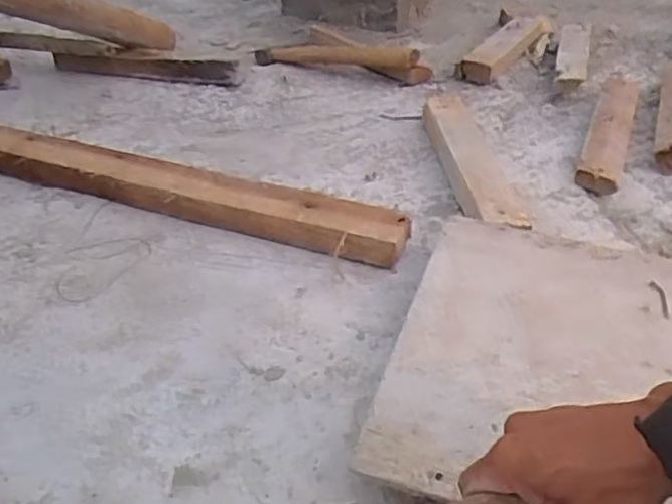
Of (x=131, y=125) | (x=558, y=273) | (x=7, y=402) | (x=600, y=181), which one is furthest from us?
(x=131, y=125)

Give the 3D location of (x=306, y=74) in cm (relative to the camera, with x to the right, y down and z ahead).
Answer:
(-5.3, -32.4, 121.4)

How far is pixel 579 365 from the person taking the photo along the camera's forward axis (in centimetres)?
55.9

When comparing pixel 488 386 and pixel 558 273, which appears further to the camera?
pixel 558 273

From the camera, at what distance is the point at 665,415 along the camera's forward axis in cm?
30.3

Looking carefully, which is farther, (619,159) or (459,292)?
(619,159)

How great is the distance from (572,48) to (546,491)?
3.201 feet

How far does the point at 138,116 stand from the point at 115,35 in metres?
0.192

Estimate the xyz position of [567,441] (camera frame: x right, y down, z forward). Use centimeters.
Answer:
(13.1, 10.7, 37.8)

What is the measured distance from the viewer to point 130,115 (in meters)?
1.093

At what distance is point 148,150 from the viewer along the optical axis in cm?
99.3

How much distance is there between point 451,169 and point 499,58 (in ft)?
1.269

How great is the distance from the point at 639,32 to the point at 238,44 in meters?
0.822

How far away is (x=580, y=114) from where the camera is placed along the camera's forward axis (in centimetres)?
105.1

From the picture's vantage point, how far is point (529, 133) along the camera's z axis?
99.0 cm

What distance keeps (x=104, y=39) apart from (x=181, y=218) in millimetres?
535

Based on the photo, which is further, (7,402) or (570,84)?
(570,84)

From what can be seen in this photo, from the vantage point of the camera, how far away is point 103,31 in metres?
1.155

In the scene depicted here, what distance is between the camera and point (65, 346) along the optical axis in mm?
644

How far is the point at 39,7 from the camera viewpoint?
1.015 meters

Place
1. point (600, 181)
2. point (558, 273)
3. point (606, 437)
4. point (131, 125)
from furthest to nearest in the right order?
1. point (131, 125)
2. point (600, 181)
3. point (558, 273)
4. point (606, 437)

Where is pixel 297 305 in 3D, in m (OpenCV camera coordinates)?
(-0.040, 0.056, 0.690)
